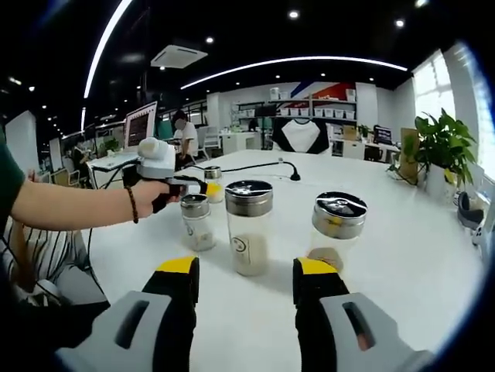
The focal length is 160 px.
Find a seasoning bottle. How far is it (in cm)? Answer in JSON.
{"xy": [248, 198], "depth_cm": 16.0}
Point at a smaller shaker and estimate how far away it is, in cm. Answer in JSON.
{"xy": [195, 205], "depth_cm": 22.2}
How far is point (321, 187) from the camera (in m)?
0.481
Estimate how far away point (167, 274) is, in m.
0.071
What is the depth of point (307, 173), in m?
0.615
